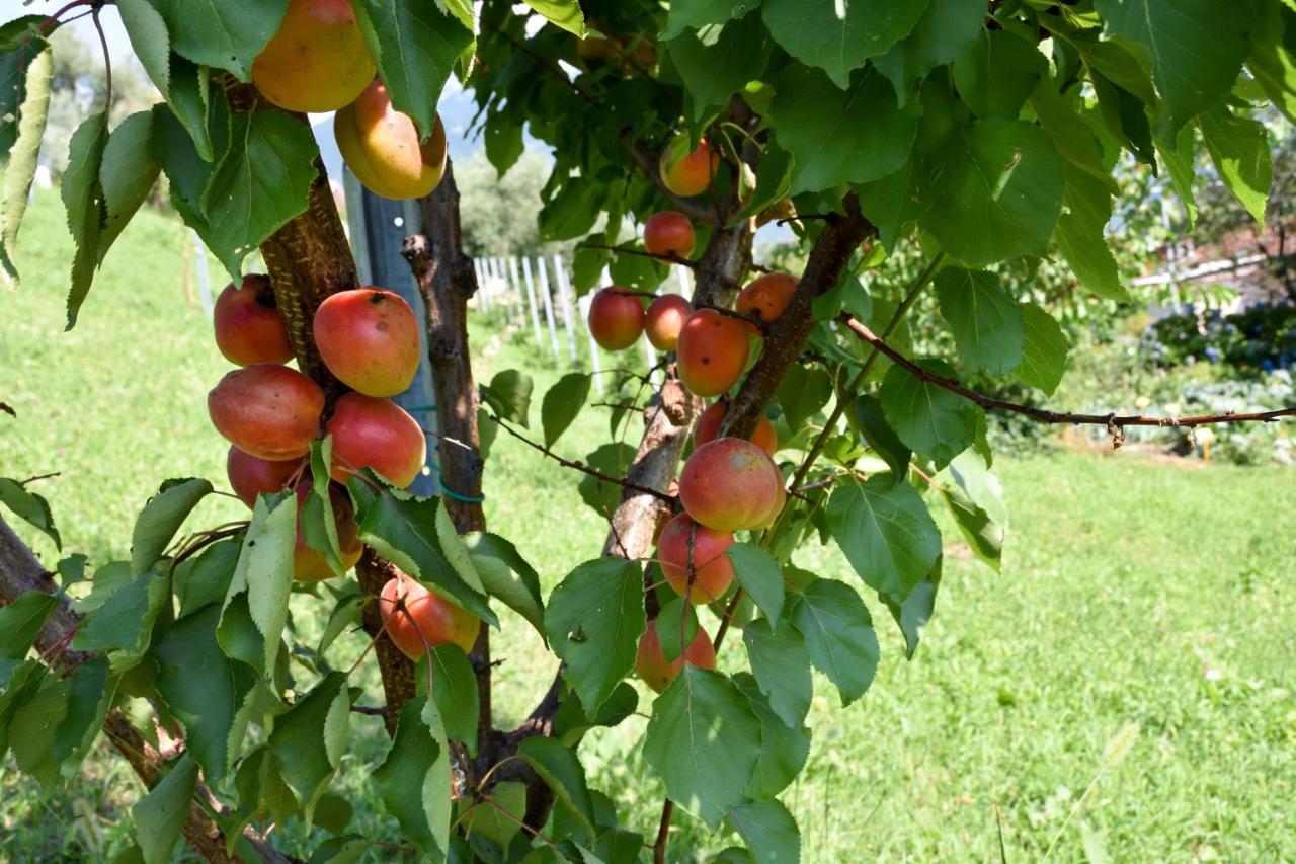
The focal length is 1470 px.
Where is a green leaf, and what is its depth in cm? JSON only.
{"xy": [83, 206], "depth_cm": 60.0}
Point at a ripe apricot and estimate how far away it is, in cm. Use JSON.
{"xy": [389, 147], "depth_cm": 68.4}
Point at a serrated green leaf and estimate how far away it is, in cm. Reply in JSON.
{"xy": [260, 586], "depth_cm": 60.9}
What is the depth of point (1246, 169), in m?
0.66
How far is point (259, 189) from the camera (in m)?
0.60
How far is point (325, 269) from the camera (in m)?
0.71
